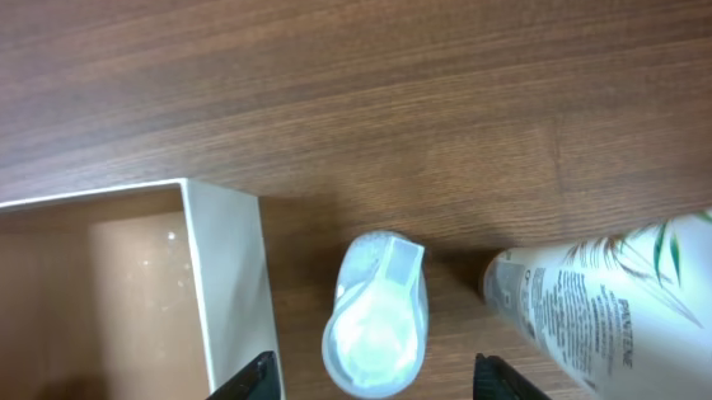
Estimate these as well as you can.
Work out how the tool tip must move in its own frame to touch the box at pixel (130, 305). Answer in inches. left: 7.7 in, down: 4.6 in, forward: 7.2 in
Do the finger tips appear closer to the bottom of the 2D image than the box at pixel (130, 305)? yes
